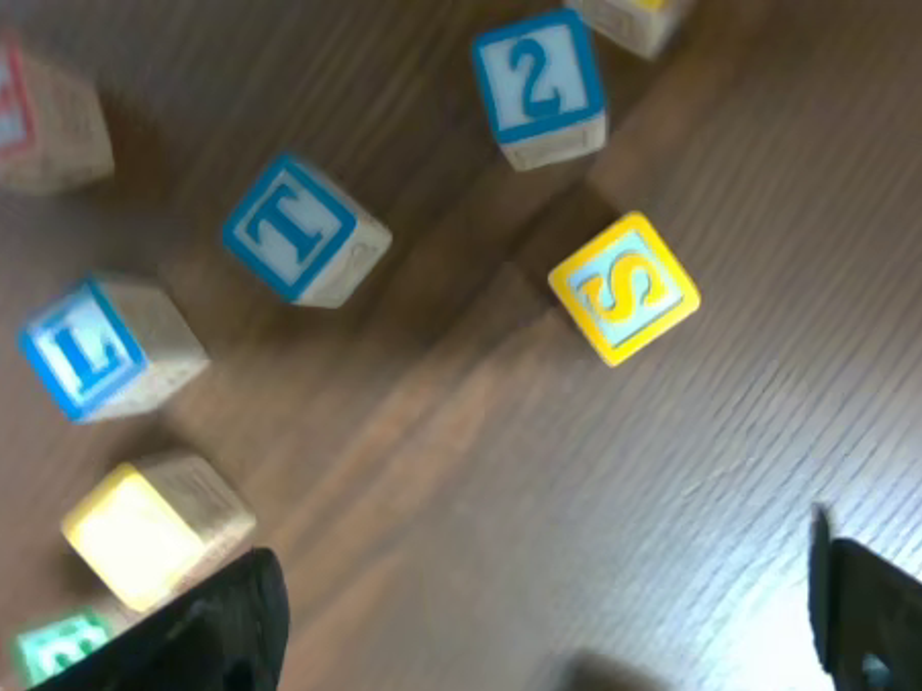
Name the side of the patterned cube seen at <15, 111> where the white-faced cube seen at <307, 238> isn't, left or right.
left
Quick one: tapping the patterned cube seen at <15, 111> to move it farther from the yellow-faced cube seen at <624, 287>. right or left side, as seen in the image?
right
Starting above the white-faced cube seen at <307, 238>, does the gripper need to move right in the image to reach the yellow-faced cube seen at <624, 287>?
yes
